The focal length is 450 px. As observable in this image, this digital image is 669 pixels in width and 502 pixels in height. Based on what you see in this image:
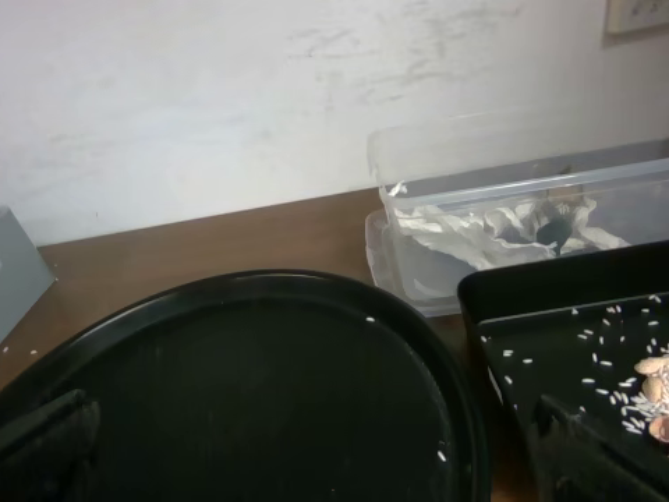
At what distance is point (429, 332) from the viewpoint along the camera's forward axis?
0.33 m

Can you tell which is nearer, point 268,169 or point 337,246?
point 337,246

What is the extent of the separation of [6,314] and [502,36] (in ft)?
2.06

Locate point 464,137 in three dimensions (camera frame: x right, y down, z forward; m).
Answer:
(0.166, -0.146, 0.588)

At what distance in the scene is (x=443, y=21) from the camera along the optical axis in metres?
0.52

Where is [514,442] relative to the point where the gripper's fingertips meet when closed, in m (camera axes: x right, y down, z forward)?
(0.107, 0.074, 0.165)

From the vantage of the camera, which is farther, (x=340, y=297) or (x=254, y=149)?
(x=254, y=149)

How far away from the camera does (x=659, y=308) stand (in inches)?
13.36

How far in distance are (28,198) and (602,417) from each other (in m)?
0.70

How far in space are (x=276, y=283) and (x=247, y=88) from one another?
26.5 cm

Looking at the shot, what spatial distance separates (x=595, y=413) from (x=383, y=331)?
0.487 ft

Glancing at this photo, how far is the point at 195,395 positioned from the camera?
0.34 metres

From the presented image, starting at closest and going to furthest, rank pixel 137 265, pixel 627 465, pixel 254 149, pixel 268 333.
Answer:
pixel 627 465 → pixel 268 333 → pixel 137 265 → pixel 254 149

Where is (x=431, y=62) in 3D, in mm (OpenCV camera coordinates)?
(114, -223, 539)

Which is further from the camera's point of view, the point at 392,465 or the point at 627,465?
the point at 392,465

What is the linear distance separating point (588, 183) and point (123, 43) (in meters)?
0.51

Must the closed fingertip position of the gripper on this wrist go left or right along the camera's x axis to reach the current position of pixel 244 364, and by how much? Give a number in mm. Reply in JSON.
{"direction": "left", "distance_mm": 66}

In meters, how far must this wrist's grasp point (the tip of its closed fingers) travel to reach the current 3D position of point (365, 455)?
0.20

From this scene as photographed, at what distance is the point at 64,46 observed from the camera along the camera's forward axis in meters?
0.52

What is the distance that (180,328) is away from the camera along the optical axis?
0.41 m

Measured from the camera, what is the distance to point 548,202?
1.083ft

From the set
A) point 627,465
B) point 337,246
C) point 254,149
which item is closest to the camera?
point 627,465

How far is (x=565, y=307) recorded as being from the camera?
353mm

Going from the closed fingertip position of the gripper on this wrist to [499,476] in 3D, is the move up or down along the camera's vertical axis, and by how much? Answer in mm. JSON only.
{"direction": "down", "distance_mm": 89}

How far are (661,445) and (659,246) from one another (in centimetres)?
14.6

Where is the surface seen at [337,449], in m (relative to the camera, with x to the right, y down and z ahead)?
(0.002, 0.122, 0.279)

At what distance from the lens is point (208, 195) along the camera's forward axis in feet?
2.03
